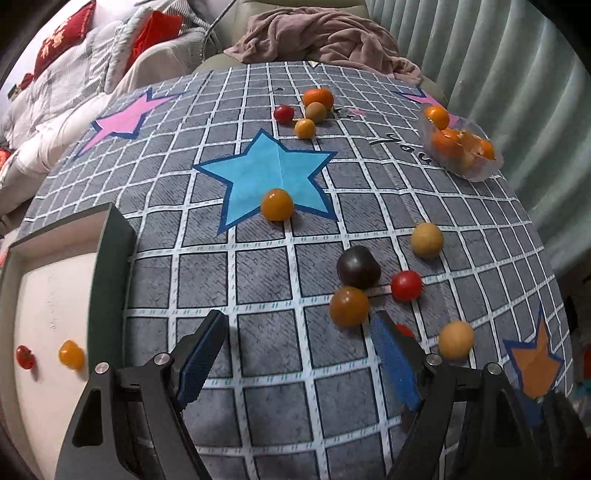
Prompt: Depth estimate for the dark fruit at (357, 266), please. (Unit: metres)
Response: 0.127 m

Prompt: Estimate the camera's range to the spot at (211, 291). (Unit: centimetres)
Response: 13.3 cm

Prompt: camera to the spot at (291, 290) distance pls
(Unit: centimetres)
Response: 13.7 cm

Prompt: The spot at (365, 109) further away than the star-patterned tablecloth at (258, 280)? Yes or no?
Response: yes

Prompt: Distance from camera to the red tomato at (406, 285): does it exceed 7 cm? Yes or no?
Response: yes

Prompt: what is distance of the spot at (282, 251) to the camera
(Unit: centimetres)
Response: 15.0 cm

